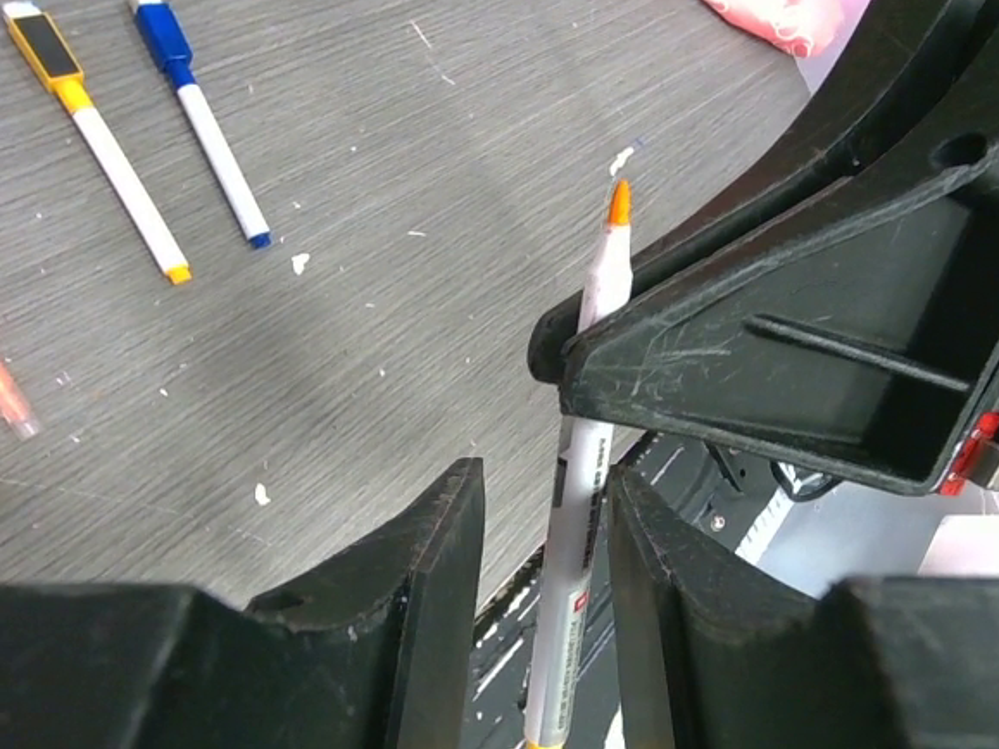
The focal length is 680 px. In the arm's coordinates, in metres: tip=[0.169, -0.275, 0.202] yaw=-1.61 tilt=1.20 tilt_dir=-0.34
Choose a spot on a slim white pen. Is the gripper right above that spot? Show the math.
Slim white pen: at (584, 439)
Spot straight below the gripper: (284, 507)
Error right in the image ≈ -0.009 m, ignoring height (the point only appears right of the landing spot because of the viewpoint)
Error up in the image ≈ 0.005 m
Image right, in the arm's axes = (cos(yaw), sin(yaw)) = (cos(-1.61), sin(-1.61)) = (-0.039, -0.999)
Image up, in the arm's axes = (-sin(yaw), cos(yaw)) = (0.999, -0.039)
Move = error right × image right + error up × image up = -0.009 × (-0.039, -0.999) + 0.005 × (0.999, -0.039) = (0.005, 0.009) m
Goal = tip + move = (0.169, -0.275) + (0.005, 0.009) = (0.174, -0.266) m
Distance to move = √(0.005² + 0.009²) = 0.010 m
Lined up (within 0.02 m)? 0.010 < 0.02, so yes
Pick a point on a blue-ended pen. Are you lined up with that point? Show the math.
Blue-ended pen: at (156, 19)
Spot straight below the gripper: (284, 507)
Error right in the image ≈ -0.077 m
Error up in the image ≈ 0.193 m
Image right, in the arm's axes = (cos(yaw), sin(yaw)) = (cos(-1.61), sin(-1.61)) = (-0.039, -0.999)
Image up, in the arm's axes = (-sin(yaw), cos(yaw)) = (0.999, -0.039)
Move = error right × image right + error up × image up = -0.077 × (-0.039, -0.999) + 0.193 × (0.999, -0.039) = (0.196, 0.069) m
Goal = tip + move = (0.169, -0.275) + (0.196, 0.069) = (0.365, -0.206) m
Distance to move = √(0.196² + 0.069²) = 0.208 m
Lined up (within 0.02 m)? 0.208 ≥ 0.02, so no
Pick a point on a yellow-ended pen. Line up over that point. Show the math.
Yellow-ended pen: at (31, 28)
Spot straight below the gripper: (284, 507)
Error right in the image ≈ -0.114 m
Error up in the image ≈ 0.171 m
Image right, in the arm's axes = (cos(yaw), sin(yaw)) = (cos(-1.61), sin(-1.61)) = (-0.039, -0.999)
Image up, in the arm's axes = (-sin(yaw), cos(yaw)) = (0.999, -0.039)
Move = error right × image right + error up × image up = -0.114 × (-0.039, -0.999) + 0.171 × (0.999, -0.039) = (0.175, 0.107) m
Goal = tip + move = (0.169, -0.275) + (0.175, 0.107) = (0.344, -0.168) m
Distance to move = √(0.175² + 0.107²) = 0.205 m
Lined up to begin with (within 0.02 m)? 0.205 ≥ 0.02, so no
